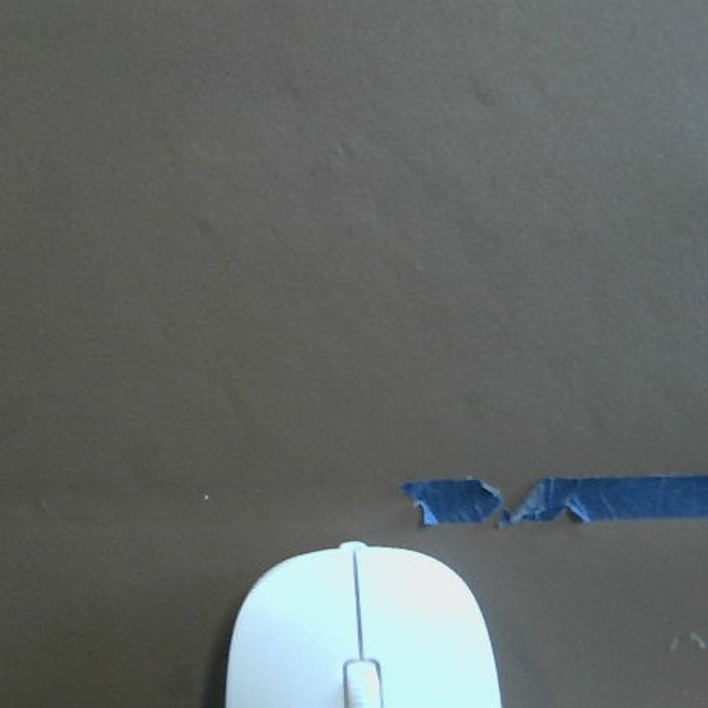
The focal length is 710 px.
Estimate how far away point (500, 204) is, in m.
0.159
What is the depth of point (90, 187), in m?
0.158
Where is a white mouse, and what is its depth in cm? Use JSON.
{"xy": [354, 624], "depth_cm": 14.6}
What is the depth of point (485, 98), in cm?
15.8
